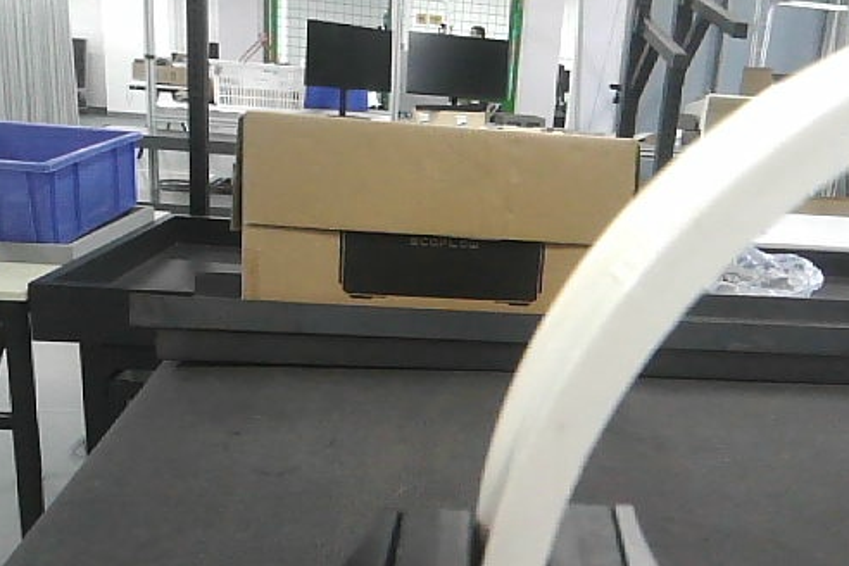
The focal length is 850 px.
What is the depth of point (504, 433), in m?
0.093
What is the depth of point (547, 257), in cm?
101.7
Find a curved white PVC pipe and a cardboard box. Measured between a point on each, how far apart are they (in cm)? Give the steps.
Curved white PVC pipe: pixel (829, 116), depth ≈ 8.1 cm
Cardboard box: pixel (361, 211), depth ≈ 97.6 cm
Gap across the image ≈ 20.3 cm
Depth gap = 97.6 - 8.1 = 89.5 cm
Total distance = sqrt(gap across the image^2 + depth gap^2) = sqrt(20.3^2 + 89.5^2) = 91.8 cm
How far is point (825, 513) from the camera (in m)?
0.757
